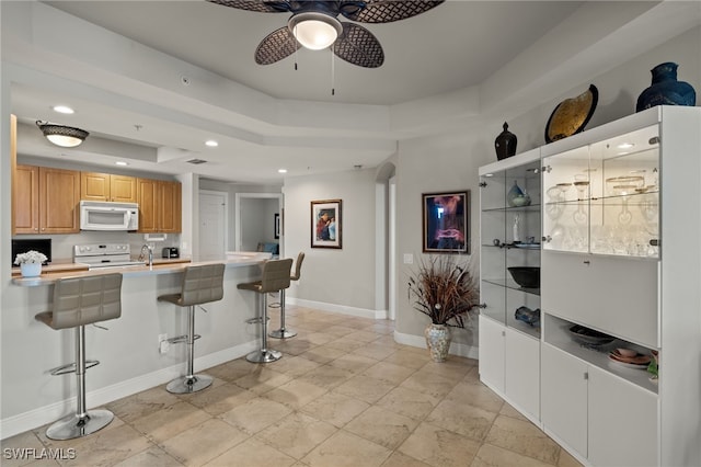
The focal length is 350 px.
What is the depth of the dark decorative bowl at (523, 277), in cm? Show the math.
Edges: (508, 270), (540, 270)
Actual size ≈ 27.0 cm
Size in pixels = 540 − 508 = 32 px
Depth = focal length × actual size ÷ size in pixels = 350 × 27.0 ÷ 32 = 295.3 cm
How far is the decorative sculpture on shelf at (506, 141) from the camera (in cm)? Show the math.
Edges: (505, 121), (505, 159)
Actual size ≈ 34.2 cm
Size in pixels = 159 − 121 = 38 px
Depth = focal length × actual size ÷ size in pixels = 350 × 34.2 ÷ 38 = 315.0 cm
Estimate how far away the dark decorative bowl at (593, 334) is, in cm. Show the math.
Edges: (569, 327), (612, 341)
Actual size ≈ 31.3 cm
Size in pixels = √((612 − 569)² + (341 − 327)²) = 45 px
Depth = focal length × actual size ÷ size in pixels = 350 × 31.3 ÷ 45 = 243.4 cm
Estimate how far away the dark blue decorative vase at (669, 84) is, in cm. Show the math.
Edges: (637, 99), (696, 99)
Actual size ≈ 32.2 cm
Size in pixels = 696 − 637 = 59 px
Depth = focal length × actual size ÷ size in pixels = 350 × 32.2 ÷ 59 = 191.0 cm
